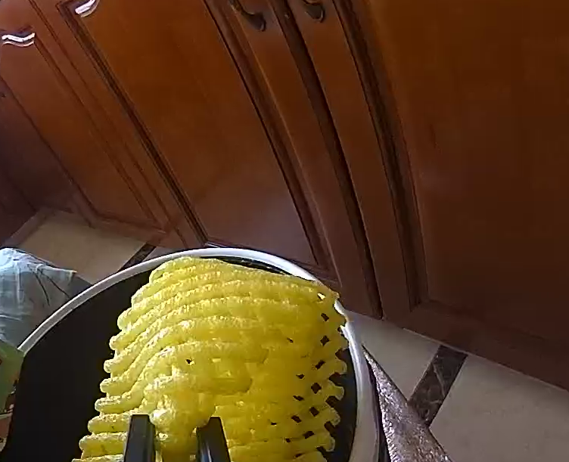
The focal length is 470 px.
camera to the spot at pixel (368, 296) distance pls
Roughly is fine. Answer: 715 millimeters
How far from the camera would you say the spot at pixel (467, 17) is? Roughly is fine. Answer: 348 millimeters
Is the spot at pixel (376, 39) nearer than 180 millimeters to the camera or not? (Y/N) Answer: N
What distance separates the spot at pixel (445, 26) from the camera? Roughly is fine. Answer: 367 millimeters
